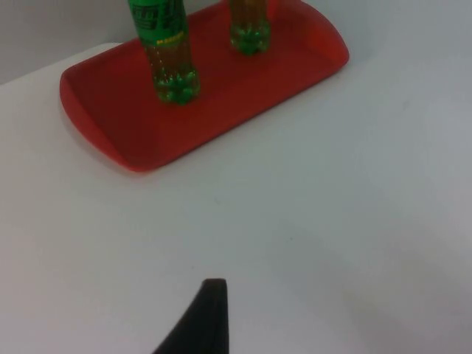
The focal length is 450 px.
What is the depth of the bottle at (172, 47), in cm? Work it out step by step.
Physical span ~ 5.3 cm
Edge pixels: (146, 54), (189, 44)
Span in the image = sqrt((189 - 146)**2 + (54 - 44)**2) = 44 px
Depth = focal length * physical span / span in the image = 450 * 5.3 / 44 = 54.2 cm
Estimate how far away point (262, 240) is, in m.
0.465
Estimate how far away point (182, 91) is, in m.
0.596
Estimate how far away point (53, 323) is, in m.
0.429
